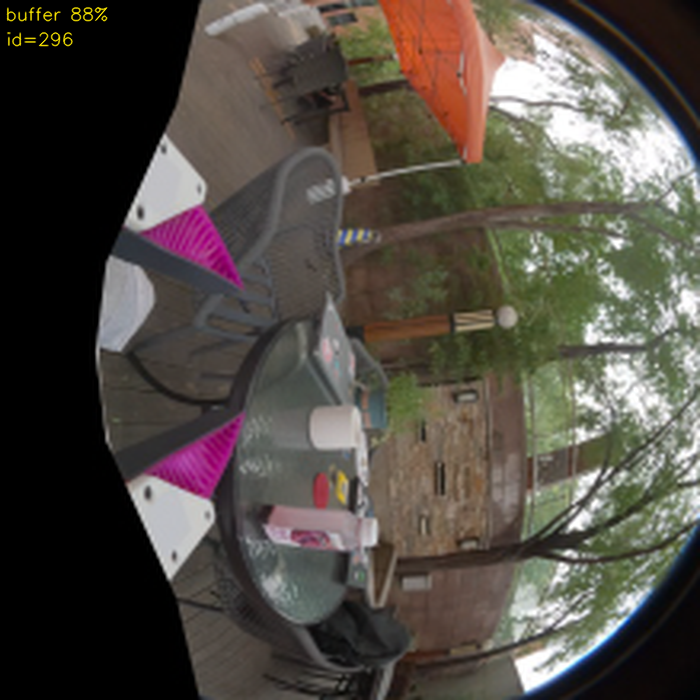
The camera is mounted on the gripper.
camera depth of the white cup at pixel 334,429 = 0.55 metres
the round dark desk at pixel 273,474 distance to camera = 0.40 metres
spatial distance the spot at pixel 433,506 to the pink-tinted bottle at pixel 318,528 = 3.67 metres
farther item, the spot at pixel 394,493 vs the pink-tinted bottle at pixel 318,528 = the spot at pixel 394,493
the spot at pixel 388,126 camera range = 3.40 metres
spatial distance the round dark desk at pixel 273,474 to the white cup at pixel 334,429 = 0.18 metres
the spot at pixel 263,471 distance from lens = 0.37 metres
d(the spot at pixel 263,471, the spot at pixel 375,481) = 3.54 metres
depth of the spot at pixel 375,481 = 3.49 metres
